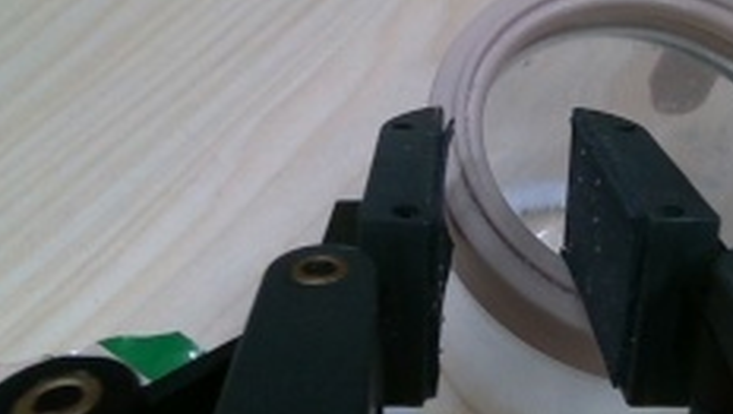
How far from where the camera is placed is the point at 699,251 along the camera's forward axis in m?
0.074

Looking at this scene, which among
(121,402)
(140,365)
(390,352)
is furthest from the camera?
(140,365)

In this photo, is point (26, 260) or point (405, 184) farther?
point (26, 260)

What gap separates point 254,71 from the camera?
0.244 m

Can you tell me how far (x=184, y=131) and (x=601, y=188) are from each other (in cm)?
17.3

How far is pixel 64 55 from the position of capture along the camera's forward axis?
9.98 inches

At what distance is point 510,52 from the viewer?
12.4cm

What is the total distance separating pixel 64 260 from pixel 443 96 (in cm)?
14.6

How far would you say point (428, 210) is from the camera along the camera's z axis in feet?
0.264

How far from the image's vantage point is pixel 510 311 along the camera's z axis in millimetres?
104

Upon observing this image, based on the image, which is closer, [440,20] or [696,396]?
[696,396]

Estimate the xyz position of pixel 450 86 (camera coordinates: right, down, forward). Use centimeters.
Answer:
(1.5, -2.1, 11.6)

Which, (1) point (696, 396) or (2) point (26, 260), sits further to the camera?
(2) point (26, 260)

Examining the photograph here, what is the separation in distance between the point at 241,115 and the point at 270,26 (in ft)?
0.129

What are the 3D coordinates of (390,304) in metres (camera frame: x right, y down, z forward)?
(0.003, 0.011, 0.081)

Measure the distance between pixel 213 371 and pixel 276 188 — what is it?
14.9cm

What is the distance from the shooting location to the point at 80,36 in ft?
0.844

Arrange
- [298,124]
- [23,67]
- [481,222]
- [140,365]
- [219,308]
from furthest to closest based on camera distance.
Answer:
1. [23,67]
2. [298,124]
3. [219,308]
4. [140,365]
5. [481,222]

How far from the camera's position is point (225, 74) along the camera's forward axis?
0.244 meters

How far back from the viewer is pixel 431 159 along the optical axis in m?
0.091

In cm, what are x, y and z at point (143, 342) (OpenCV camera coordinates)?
(-4.2, 2.6, 14.1)
